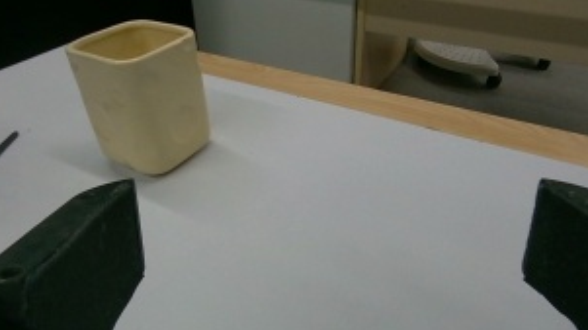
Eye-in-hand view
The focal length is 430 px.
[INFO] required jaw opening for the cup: 9.7 cm
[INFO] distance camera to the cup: 30.3 cm
